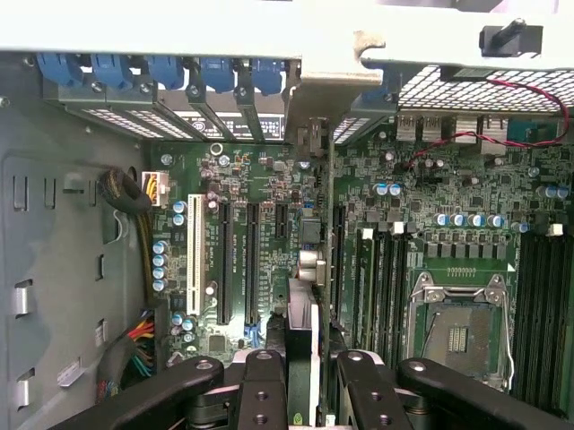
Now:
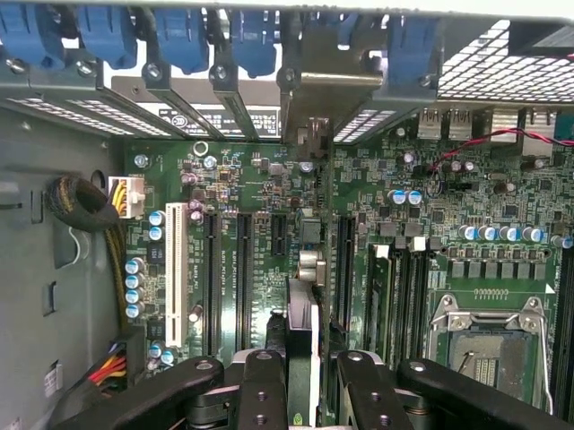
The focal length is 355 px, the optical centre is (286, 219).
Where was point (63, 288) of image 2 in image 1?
[108, 260]
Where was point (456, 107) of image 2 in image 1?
[426, 115]
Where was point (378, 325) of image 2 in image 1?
[364, 296]
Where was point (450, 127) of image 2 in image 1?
[423, 131]
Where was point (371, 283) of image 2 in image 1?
[359, 262]
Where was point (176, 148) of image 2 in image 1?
[195, 148]
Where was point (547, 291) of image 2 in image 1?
[509, 269]
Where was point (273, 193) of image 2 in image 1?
[277, 186]
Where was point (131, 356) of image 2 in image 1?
[158, 322]
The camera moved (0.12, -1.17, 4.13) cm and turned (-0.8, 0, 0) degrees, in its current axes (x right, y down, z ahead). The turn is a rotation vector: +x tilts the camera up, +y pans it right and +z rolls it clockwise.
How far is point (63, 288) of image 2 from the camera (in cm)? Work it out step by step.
Match in image 1: (108, 260)
Lens distortion: small
With the camera's turn undone = (108, 260) rotated by (0.8, 0, 0) degrees = (108, 255)
Parallax in x = 108 − 63 = 45 px
Pixels from centre = 108 − 286 = -178 px
Depth = (focal length × move right − pixels from centre × move ahead) ÷ parallax = (355 × 0.12 − (-178) × 4.13) ÷ 45 = (42.6 − (-735.14)) ÷ 45 = 777.74 ÷ 45 = 17.3 cm
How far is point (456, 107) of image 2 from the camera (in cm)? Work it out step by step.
Match in image 1: (426, 115)
Lens distortion: small
With the camera's turn undone = (426, 115) rotated by (0.8, 0, 0) degrees = (427, 110)
Parallax in x = 427 − 456 = -29 px
Pixels from centre = 427 − 286 = 141 px
Depth = (focal length × move right − pixels from centre × move ahead) ÷ parallax = (355 × 0.12 − 141 × 4.13) ÷ (-29) = (42.6 − 582.33) ÷ (-29) = -539.73 ÷ (-29) = 18.6 cm
